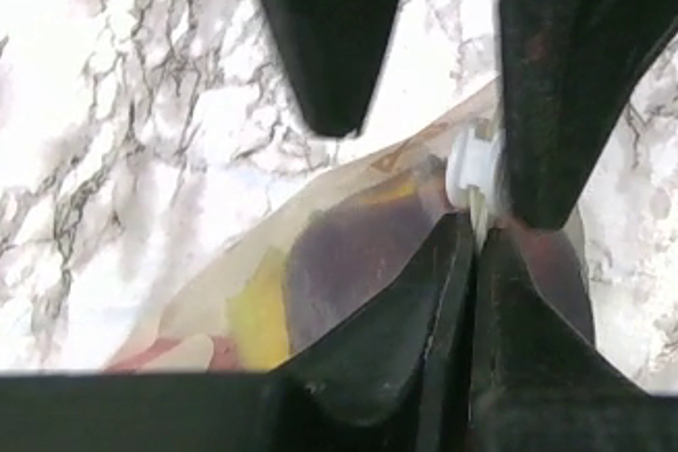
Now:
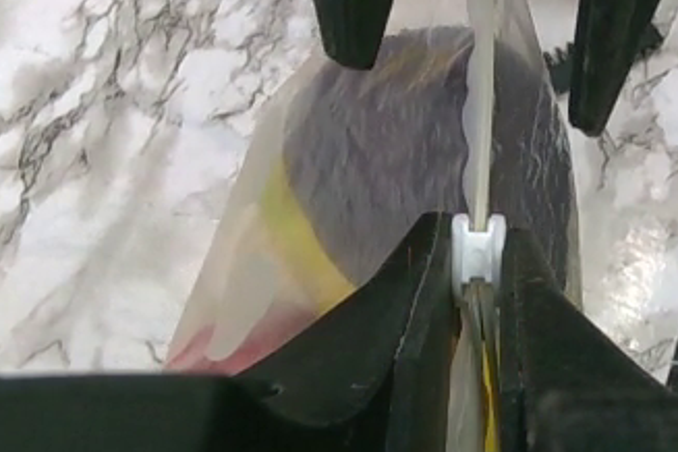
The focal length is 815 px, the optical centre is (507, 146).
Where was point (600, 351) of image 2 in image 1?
on the gripper
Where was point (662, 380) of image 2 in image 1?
out of view
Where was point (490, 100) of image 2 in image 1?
moved
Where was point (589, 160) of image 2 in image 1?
[620, 140]
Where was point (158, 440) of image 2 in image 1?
on the gripper
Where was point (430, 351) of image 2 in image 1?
on the gripper
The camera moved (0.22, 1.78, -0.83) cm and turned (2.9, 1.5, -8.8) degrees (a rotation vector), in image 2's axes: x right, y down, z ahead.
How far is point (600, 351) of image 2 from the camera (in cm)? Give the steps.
Match in image 1: it moves with the camera, so can't triangulate
Depth ≈ 8.9 cm
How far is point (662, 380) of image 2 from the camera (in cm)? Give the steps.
Match in image 1: out of view, so can't triangulate
Depth ≈ 37.5 cm
